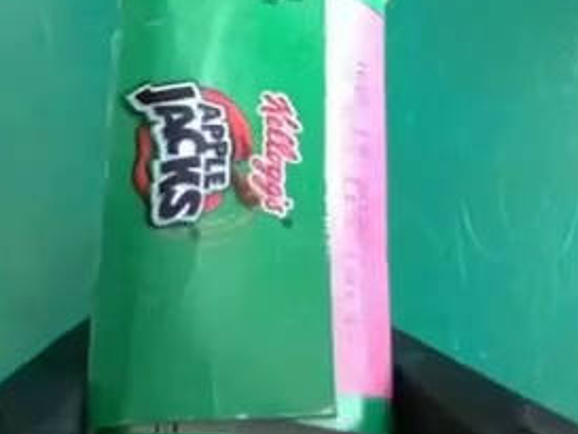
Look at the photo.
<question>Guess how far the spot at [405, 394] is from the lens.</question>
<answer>Roughly 8.5cm from the viewpoint.</answer>
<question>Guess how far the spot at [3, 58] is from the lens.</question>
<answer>Roughly 20.8cm from the viewpoint.</answer>
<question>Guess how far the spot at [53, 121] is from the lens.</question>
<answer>Roughly 20.8cm from the viewpoint.</answer>
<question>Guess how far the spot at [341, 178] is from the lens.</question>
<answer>Roughly 9.3cm from the viewpoint.</answer>
